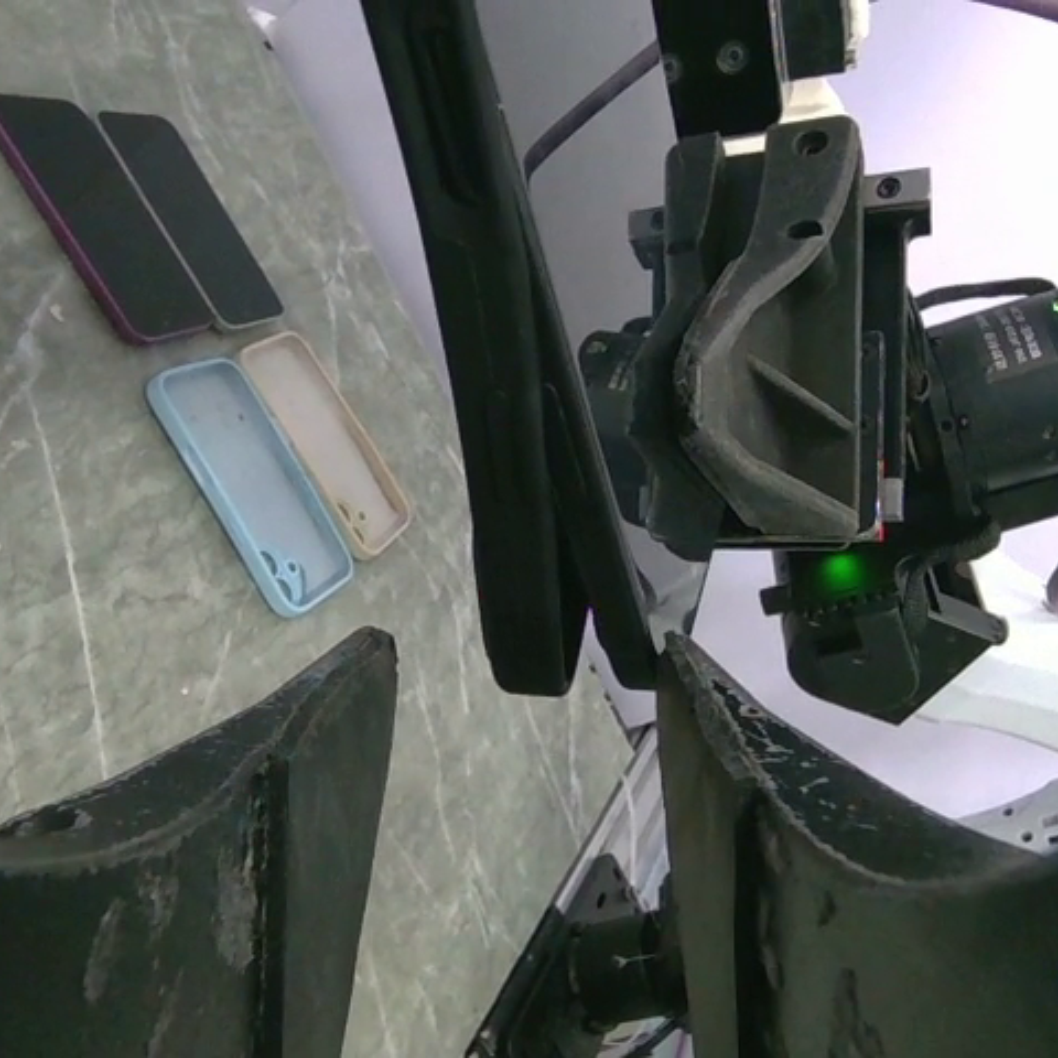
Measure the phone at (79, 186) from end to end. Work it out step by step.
True size ≈ 14.9 cm
Edges: (21, 95), (175, 336)
Size in the image = √((175 − 21)² + (336 − 95)²) = 286 px
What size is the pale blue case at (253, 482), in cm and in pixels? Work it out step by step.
True size ≈ 15.5 cm
Edges: (184, 366), (323, 599)
Size in the image = √((323 − 184)² + (599 − 366)²) = 271 px
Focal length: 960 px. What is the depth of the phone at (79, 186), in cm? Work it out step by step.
Depth = focal length × true size / size in the image = 960 × 14.9 / 286 = 50.0 cm
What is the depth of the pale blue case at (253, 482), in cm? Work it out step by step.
Depth = focal length × true size / size in the image = 960 × 15.5 / 271 = 54.9 cm
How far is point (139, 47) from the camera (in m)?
0.626
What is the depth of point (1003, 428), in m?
0.288
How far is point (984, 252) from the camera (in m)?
0.690
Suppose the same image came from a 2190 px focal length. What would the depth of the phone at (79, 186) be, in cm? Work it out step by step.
Depth = focal length × true size / size in the image = 2190 × 14.9 / 286 = 114.1 cm
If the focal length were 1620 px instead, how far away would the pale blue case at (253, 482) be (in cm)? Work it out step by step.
Depth = focal length × true size / size in the image = 1620 × 15.5 / 271 = 92.7 cm
